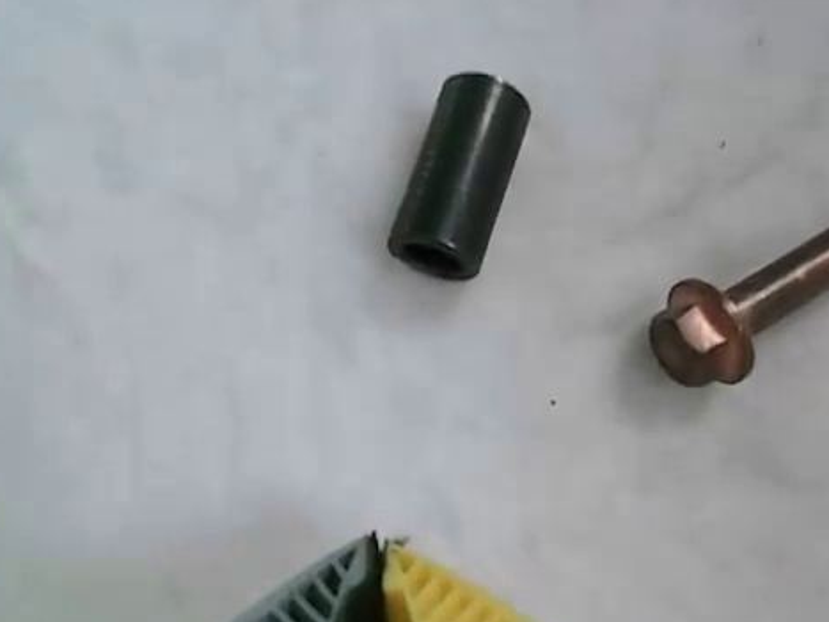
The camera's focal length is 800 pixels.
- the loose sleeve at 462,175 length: 4 centimetres
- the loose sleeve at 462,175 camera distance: 14 centimetres
